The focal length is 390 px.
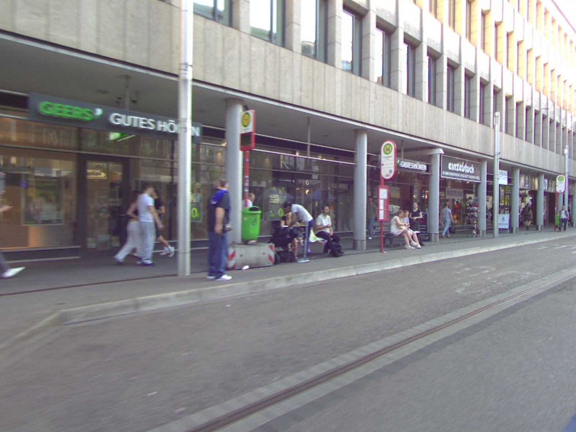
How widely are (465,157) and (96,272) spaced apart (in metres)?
16.3

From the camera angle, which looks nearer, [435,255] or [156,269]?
[156,269]

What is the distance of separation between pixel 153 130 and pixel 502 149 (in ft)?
60.9

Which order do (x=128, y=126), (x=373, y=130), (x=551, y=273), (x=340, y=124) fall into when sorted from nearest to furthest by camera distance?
1. (x=128, y=126)
2. (x=551, y=273)
3. (x=340, y=124)
4. (x=373, y=130)

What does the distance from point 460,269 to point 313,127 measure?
624 cm

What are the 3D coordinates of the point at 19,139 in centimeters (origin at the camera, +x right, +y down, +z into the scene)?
(-624, -170, 903)

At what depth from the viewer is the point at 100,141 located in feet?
39.9

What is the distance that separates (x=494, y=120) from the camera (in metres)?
19.5

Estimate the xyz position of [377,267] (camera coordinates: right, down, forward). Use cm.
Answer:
(212, 118, 944)

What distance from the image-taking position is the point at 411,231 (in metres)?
13.6

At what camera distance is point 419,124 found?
14.5m

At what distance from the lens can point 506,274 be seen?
9.13m

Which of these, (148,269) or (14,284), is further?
(148,269)

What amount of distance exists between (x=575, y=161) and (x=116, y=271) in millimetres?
34926

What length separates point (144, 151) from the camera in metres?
12.8

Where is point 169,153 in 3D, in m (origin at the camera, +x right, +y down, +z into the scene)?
(-4.52, -2.31, 14.88)

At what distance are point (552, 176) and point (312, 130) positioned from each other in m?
28.2

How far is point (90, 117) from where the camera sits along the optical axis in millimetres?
7044

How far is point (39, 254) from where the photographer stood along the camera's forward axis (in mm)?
9332

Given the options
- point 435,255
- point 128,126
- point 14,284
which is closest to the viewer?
point 14,284

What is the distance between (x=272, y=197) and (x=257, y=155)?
7.48 ft

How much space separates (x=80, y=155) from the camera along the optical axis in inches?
390
